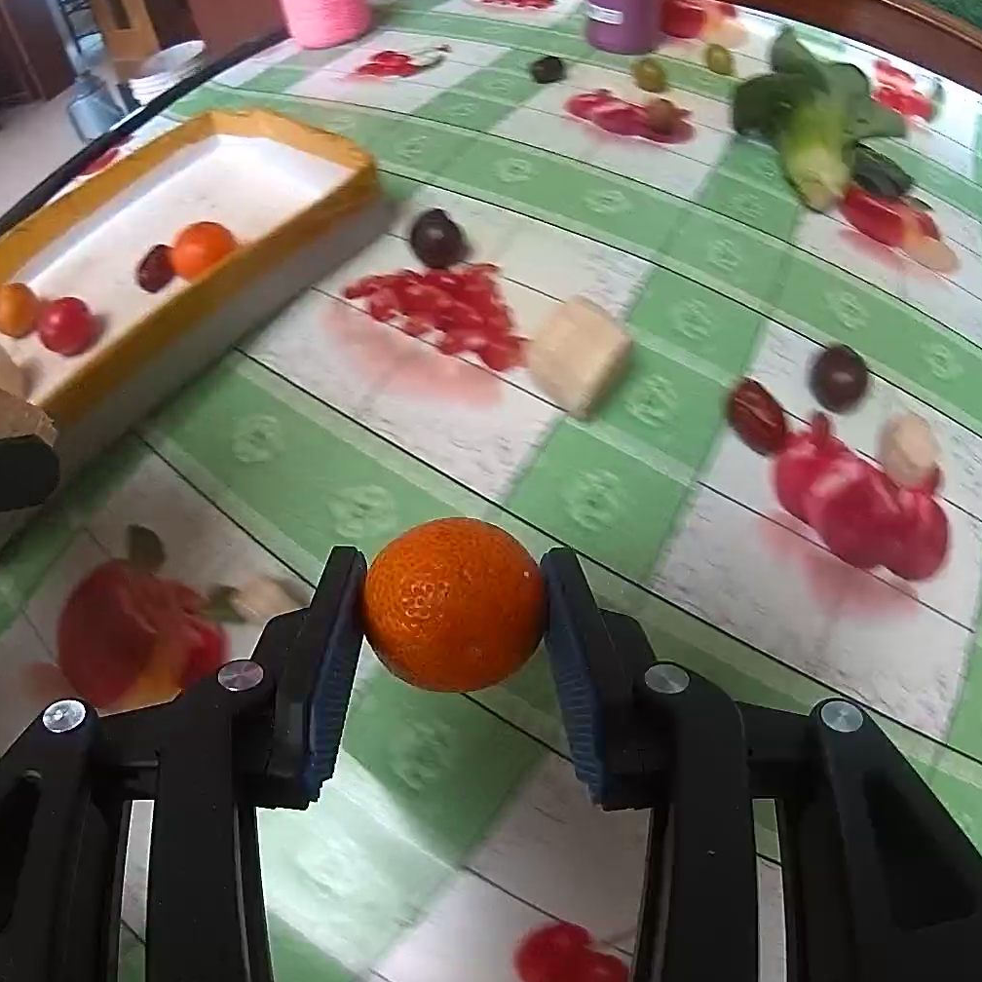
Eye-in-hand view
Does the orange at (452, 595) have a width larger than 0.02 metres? Yes
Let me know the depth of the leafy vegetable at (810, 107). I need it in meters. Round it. 0.27
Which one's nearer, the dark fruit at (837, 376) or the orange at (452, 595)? orange
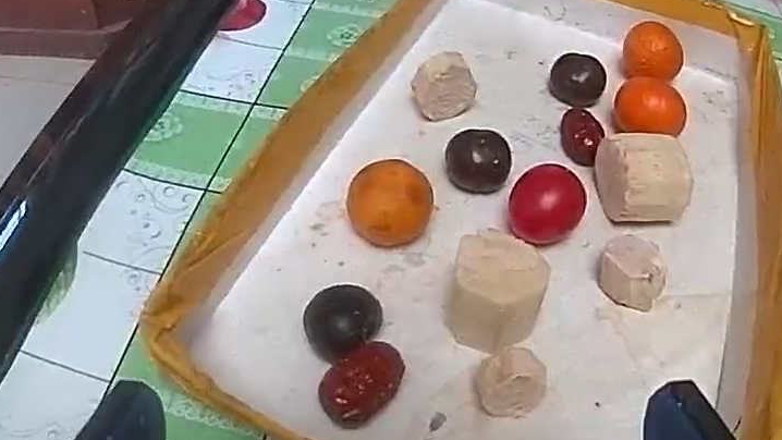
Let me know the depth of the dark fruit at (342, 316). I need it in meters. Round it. 0.21
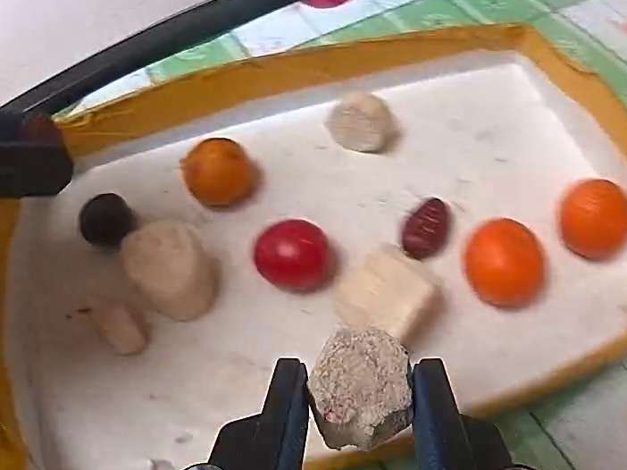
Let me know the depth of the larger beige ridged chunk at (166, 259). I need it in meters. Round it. 0.21
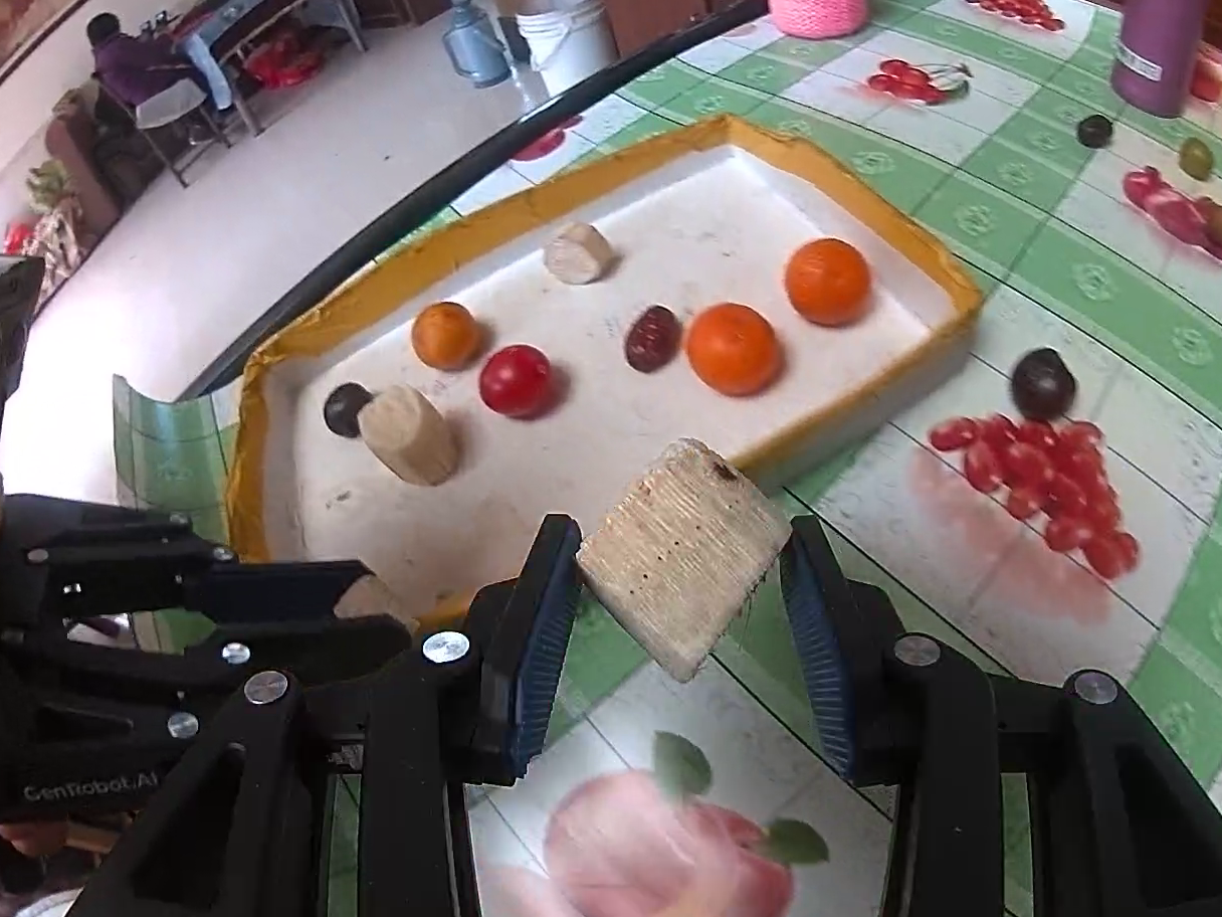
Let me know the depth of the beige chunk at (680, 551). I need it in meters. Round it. 0.10
